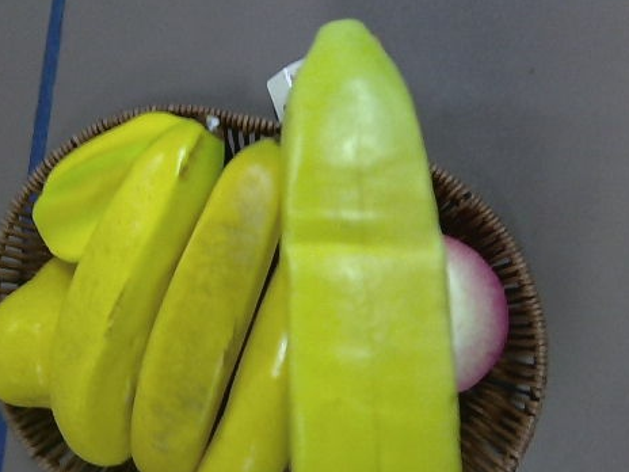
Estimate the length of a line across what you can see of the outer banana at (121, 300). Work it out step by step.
Real span ≈ 16.6 cm
Endpoints: (73, 451), (179, 121)
Span in the image = √((179 - 73)² + (451 - 121)²) = 347 px
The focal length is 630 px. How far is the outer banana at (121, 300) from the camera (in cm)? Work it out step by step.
Distance = focal length · real span / span in the image = 630 · 16.6 / 347 = 30.1 cm
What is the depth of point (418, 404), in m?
0.125
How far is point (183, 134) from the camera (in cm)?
28.5
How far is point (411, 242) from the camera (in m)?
0.130
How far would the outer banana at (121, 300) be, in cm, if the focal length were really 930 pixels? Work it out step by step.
Distance = focal length · real span / span in the image = 930 · 16.6 / 347 = 44.5 cm
